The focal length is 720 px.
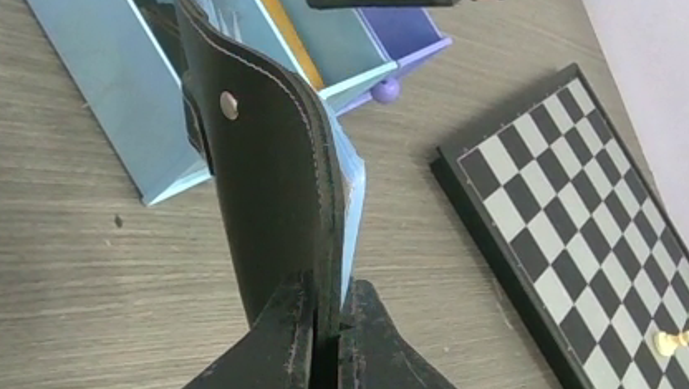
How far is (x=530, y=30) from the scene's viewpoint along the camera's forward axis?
0.76 meters

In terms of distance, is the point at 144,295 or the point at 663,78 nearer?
the point at 144,295

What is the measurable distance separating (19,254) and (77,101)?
87 mm

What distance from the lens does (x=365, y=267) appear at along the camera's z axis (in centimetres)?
44.3

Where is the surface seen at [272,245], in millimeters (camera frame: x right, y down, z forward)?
(-15, 11, 148)

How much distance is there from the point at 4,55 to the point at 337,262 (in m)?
0.28

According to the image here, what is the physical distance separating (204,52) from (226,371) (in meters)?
0.08

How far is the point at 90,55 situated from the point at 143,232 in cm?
8.7

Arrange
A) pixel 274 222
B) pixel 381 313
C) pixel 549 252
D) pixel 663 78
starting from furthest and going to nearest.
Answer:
pixel 663 78, pixel 549 252, pixel 274 222, pixel 381 313

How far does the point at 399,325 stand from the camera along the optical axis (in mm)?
440

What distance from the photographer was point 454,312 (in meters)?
0.48

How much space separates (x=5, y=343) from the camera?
28.3 cm

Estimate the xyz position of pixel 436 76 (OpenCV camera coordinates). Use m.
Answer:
(0.076, -0.097, 0.592)

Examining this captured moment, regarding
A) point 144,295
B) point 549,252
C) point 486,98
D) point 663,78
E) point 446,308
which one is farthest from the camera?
point 663,78

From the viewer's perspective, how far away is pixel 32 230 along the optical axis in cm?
30.9

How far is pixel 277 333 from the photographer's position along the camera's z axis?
0.359 ft

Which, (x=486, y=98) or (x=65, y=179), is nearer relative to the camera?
(x=65, y=179)

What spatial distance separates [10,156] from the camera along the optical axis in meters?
0.32

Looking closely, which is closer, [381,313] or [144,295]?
[381,313]

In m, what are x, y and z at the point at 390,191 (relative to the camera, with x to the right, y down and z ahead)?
(0.031, -0.002, 0.489)

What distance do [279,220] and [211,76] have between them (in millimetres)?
35

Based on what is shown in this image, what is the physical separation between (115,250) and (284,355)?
253 millimetres

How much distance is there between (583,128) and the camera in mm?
696
